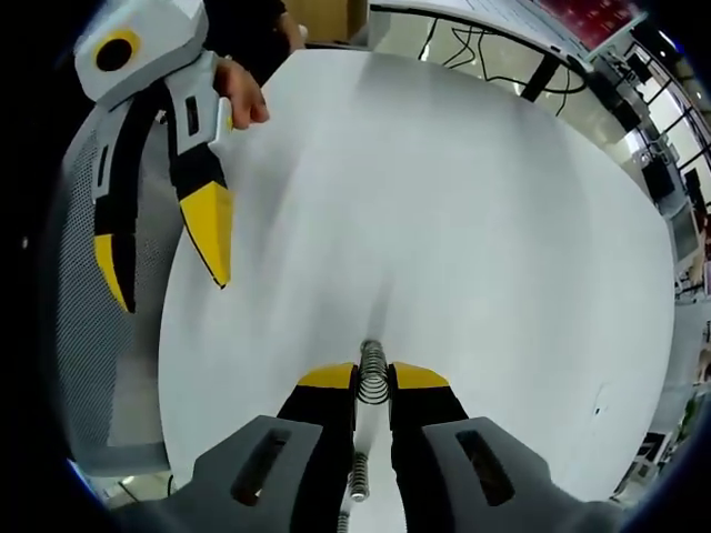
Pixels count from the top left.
Relative to the camera, the small metal spring at (374, 372) sits at a depth of 11.0 centimeters.
The camera sees point (480, 395) at a depth of 17.0 centimeters.
From the small metal spring at (374, 372) to point (301, 361) it is 9.1 centimeters.
The camera is separated from point (236, 396) by 16.4 centimeters.
Out of point (469, 382) and point (334, 137), closest to the camera is point (469, 382).
From the lens, point (301, 361) is about 17.5 centimeters away.
Point (222, 133) is at a depth of 8.6 centimeters.
Taking depth into account, point (236, 396) and point (334, 137) are 27.6 centimeters apart.
